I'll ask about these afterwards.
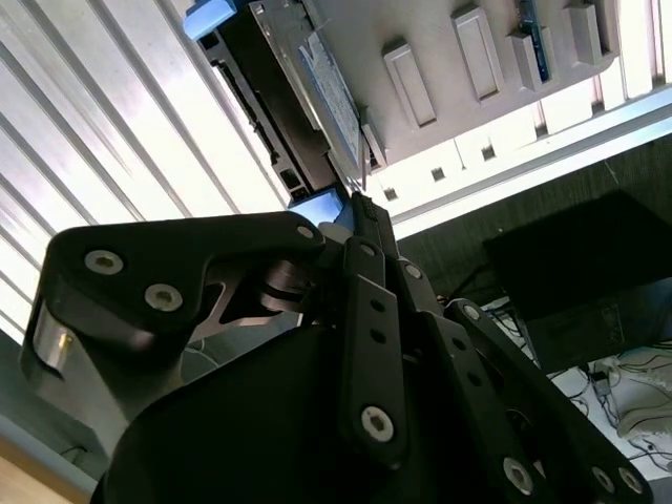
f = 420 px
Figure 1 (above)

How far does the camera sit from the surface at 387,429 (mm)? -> 64 millimetres.
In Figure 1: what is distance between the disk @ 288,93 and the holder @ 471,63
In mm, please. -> 171 millimetres.
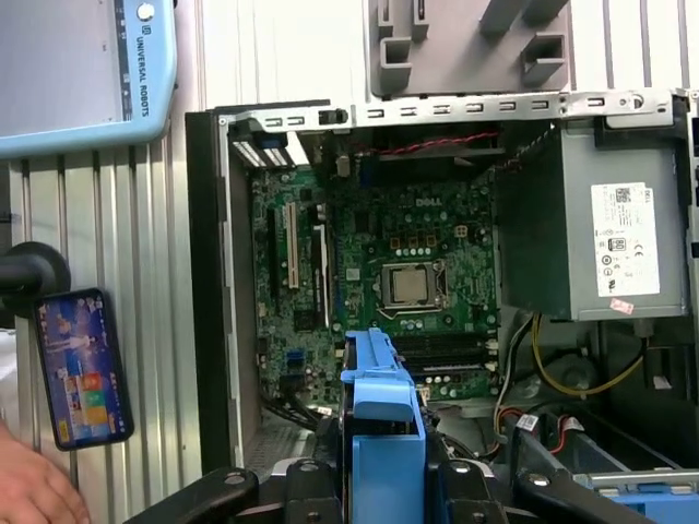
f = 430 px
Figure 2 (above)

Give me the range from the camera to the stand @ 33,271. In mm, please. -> 449 millimetres.
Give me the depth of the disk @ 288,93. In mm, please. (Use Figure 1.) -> 144 millimetres.
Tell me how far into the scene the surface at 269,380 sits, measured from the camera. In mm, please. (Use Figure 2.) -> 437 millimetres.
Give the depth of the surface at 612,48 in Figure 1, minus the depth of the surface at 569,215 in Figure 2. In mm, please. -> -57 millimetres.
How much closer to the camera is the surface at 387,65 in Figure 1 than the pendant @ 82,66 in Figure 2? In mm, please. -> 177 millimetres.
